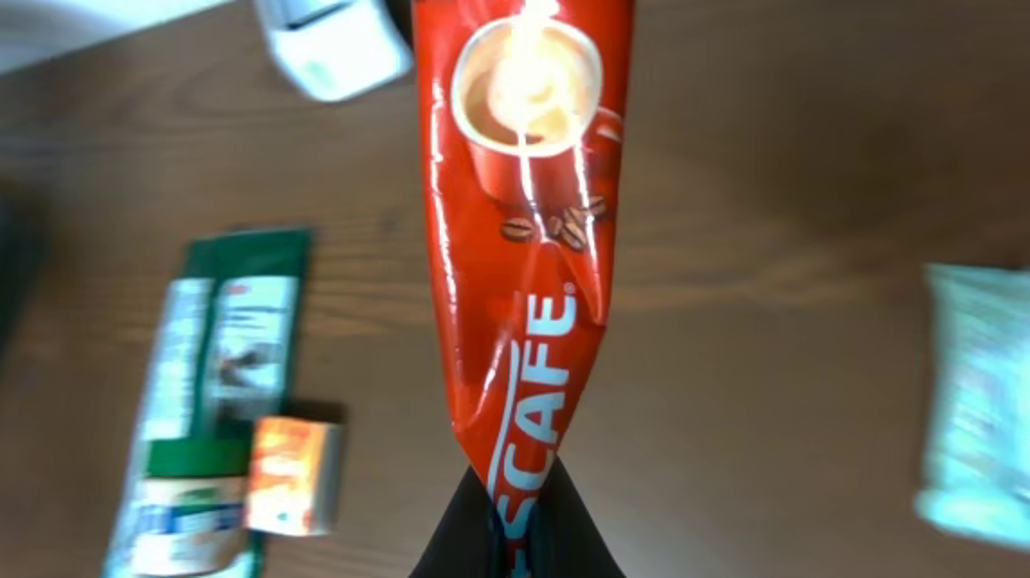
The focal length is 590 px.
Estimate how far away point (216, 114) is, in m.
0.545
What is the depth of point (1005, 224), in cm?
30.9
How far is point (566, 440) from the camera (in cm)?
36.3
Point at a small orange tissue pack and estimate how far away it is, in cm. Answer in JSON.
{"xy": [292, 474], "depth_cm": 39.0}
